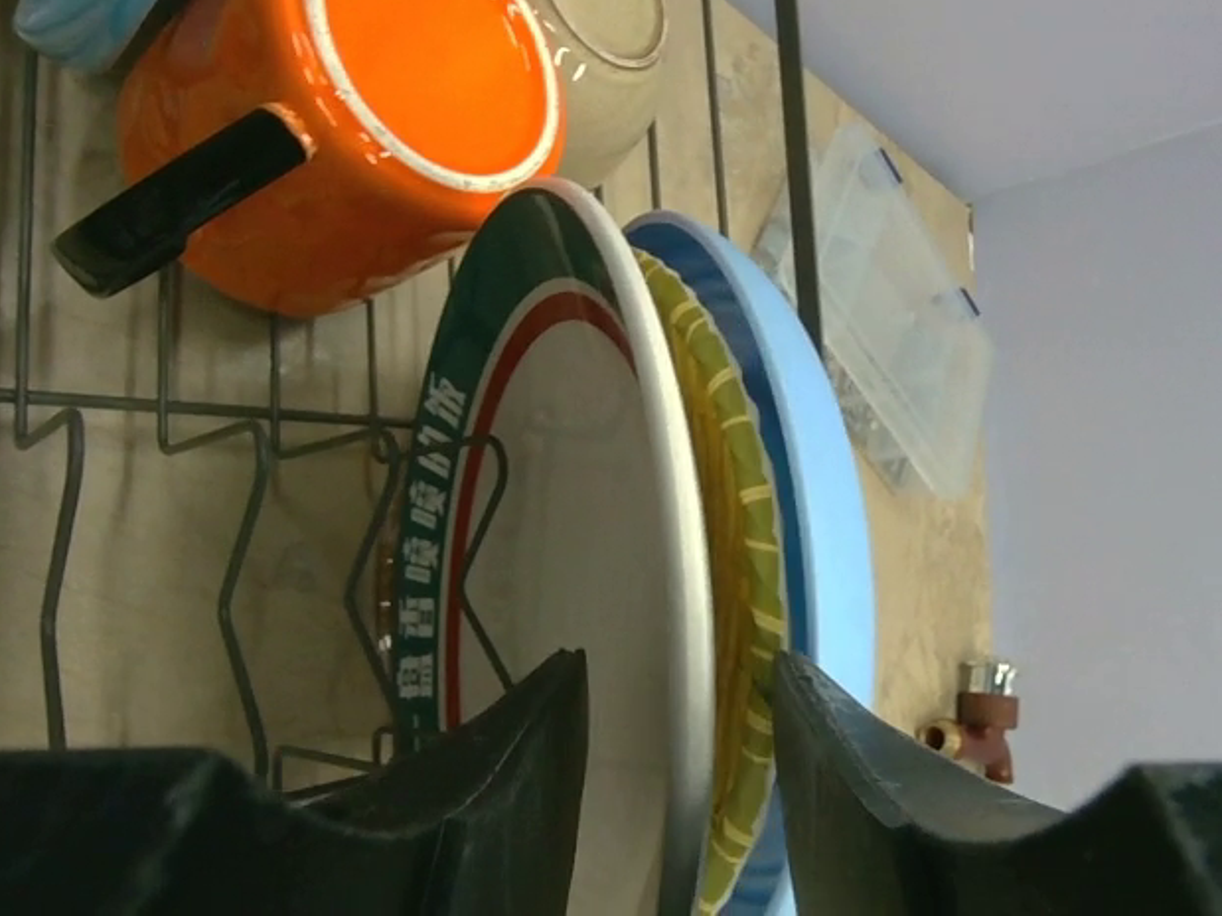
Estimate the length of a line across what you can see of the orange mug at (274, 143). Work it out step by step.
True size ≈ 11.4 cm
Endpoints: (119, 143), (559, 143)
Size in the image = 559 - 119 = 440 px
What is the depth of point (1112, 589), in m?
0.607
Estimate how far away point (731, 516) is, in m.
0.139
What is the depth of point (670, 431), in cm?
12.3
